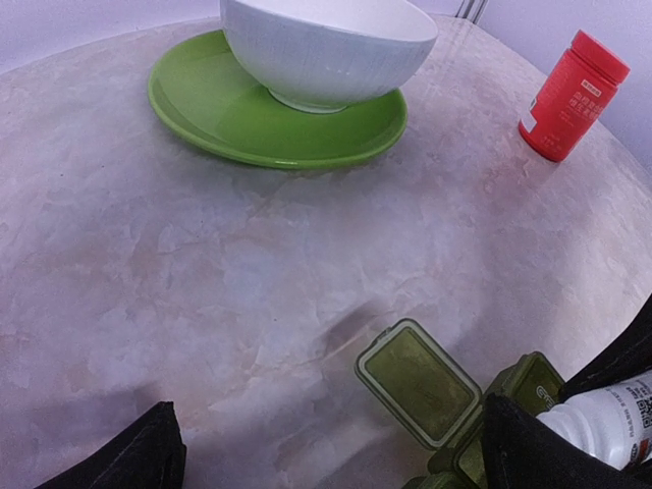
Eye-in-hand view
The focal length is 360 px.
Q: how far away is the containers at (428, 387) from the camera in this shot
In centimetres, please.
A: 10.6 cm
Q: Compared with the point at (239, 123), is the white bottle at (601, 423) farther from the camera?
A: no
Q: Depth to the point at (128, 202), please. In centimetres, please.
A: 14.0 cm
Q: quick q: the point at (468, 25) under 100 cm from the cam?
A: yes
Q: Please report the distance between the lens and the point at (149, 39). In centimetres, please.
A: 22.5 cm
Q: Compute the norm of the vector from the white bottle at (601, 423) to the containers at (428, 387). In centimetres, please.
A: 5.7 cm
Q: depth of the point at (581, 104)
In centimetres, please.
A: 21.1 cm
